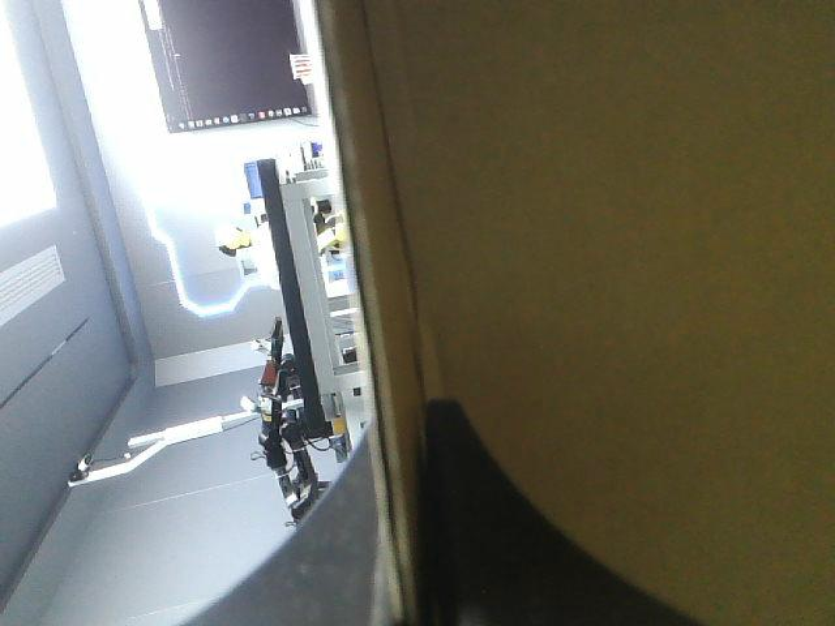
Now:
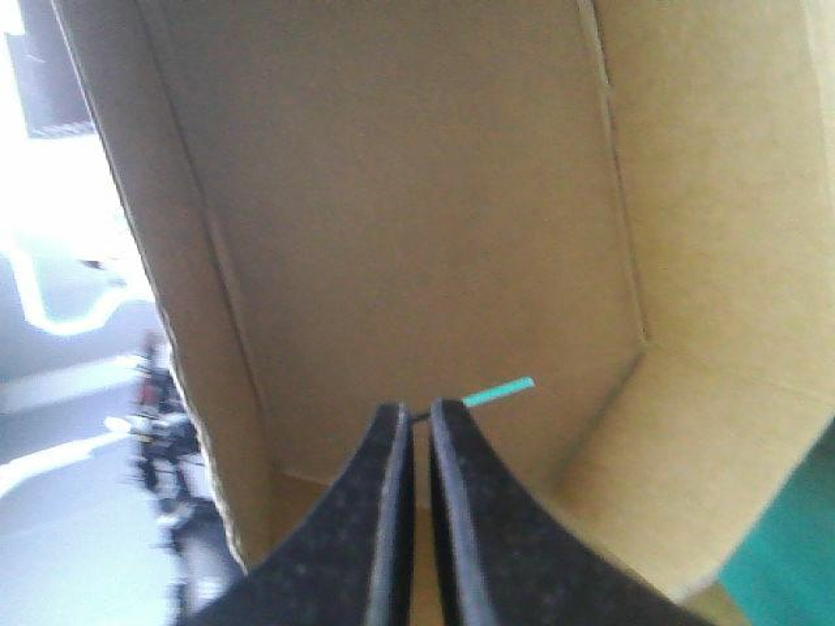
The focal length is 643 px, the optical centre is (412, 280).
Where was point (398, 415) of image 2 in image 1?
on the gripper
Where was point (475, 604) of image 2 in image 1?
on the gripper
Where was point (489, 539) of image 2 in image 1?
on the gripper
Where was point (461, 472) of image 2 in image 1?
on the gripper
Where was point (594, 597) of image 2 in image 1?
on the gripper
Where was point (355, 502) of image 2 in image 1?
on the gripper
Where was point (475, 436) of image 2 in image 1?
on the gripper
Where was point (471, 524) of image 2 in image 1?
on the gripper
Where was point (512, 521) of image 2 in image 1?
on the gripper
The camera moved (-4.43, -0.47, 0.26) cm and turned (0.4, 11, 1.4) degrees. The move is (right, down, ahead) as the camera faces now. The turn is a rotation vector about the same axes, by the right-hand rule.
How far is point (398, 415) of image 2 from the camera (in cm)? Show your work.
In image 1: it moves with the camera, so can't triangulate
Estimated depth ≈ 10.9 cm
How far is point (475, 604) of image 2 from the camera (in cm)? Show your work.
In image 1: it moves with the camera, so can't triangulate
Estimated depth ≈ 6.1 cm
